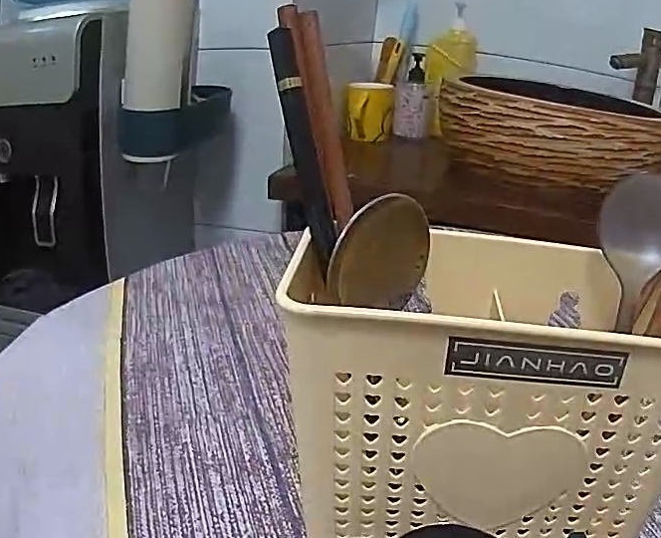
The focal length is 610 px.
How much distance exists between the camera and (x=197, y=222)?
3.422 ft

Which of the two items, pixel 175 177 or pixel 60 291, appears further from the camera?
pixel 175 177

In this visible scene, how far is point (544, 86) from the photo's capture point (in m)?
1.057

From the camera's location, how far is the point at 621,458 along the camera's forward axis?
17.5 cm

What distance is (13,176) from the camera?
2.643 feet

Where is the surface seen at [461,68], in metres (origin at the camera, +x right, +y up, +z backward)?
(0.232, 0.394, -1.121)

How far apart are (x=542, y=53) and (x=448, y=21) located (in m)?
0.195

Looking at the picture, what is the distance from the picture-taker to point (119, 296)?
1.670ft

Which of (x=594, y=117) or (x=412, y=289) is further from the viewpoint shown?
(x=594, y=117)

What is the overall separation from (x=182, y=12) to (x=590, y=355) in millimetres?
699

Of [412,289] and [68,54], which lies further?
[68,54]

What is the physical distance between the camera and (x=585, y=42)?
3.510 feet

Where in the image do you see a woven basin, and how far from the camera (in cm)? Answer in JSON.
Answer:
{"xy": [555, 126], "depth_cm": 75.7}

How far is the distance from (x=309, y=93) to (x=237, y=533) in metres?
0.205

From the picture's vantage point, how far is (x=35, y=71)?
689mm

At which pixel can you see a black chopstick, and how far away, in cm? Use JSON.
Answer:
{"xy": [299, 145], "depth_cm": 21.2}

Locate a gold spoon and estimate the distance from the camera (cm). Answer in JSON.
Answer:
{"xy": [378, 252], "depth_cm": 20.7}

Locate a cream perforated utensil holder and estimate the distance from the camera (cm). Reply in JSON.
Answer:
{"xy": [501, 424], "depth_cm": 17.4}

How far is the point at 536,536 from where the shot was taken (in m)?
0.196

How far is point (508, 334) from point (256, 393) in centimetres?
25.4

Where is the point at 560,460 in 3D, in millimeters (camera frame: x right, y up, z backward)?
(73, -60, -177)

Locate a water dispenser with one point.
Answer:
[28,165]

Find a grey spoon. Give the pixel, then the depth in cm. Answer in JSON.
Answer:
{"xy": [640, 230], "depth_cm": 20.0}
